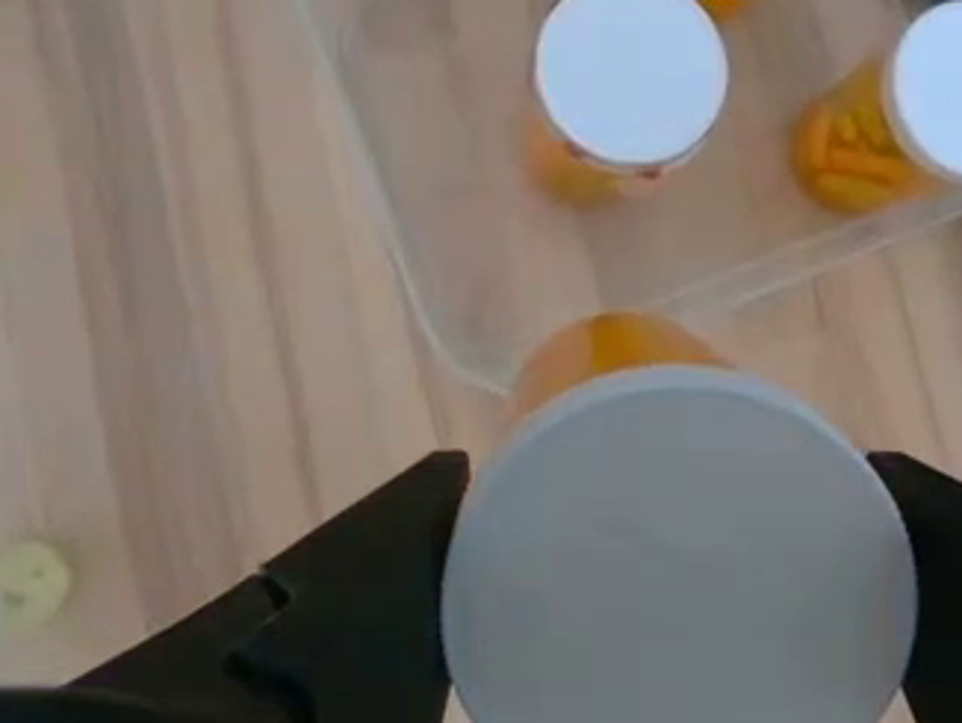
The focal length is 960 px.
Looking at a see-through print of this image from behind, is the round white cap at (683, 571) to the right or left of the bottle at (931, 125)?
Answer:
Right.
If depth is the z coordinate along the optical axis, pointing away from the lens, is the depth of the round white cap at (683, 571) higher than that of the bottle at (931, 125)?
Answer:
No.
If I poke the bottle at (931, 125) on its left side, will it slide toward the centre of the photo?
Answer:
No.
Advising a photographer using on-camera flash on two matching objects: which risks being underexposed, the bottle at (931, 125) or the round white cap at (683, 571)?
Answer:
The bottle.
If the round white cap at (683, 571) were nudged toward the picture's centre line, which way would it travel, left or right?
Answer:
Left.
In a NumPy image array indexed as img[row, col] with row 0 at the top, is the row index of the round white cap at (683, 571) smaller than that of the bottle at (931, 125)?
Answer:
No.
